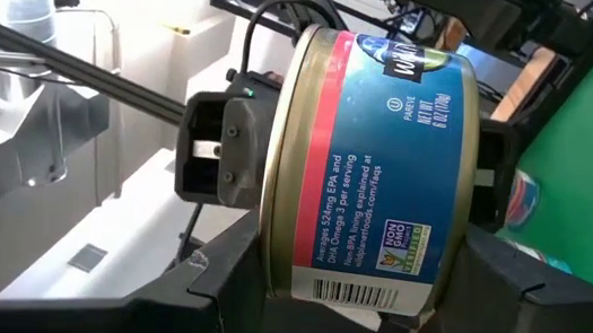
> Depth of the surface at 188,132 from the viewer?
0.7 ft
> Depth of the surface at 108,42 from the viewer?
8.5 ft
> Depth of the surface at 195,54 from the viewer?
10.8 ft
